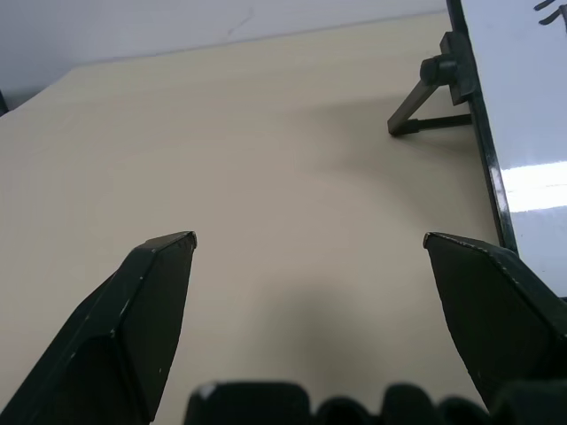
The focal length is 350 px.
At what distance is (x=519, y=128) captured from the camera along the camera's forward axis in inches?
5.98

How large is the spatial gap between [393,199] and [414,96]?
6.1cm

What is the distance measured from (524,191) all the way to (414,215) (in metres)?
0.058

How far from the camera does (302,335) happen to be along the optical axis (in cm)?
14.1

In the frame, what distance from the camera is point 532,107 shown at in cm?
15.2

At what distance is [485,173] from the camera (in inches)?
6.19

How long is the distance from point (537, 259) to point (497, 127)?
0.197 feet

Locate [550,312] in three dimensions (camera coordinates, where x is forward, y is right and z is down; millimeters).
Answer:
(61, 48, 18)

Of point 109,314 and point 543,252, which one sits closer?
point 109,314

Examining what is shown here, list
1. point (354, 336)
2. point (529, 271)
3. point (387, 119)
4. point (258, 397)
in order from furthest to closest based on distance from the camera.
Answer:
point (387, 119) → point (354, 336) → point (529, 271) → point (258, 397)

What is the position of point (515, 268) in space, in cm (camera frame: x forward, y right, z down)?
(7.0, 4.7, 1.1)

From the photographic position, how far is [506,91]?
0.155 metres

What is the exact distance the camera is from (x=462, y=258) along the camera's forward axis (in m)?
0.084

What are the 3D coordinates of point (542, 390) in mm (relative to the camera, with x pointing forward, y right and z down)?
(51, 38, 26)

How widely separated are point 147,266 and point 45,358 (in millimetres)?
22

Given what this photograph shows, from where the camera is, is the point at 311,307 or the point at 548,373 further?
the point at 311,307

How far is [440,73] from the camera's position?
6.58 inches

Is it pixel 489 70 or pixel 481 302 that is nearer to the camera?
pixel 481 302

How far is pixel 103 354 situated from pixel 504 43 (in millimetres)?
195

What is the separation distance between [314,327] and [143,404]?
0.086 metres

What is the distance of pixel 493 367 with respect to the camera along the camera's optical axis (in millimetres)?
72

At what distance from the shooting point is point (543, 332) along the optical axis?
0.197ft

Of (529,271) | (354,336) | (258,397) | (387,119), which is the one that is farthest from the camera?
(387,119)
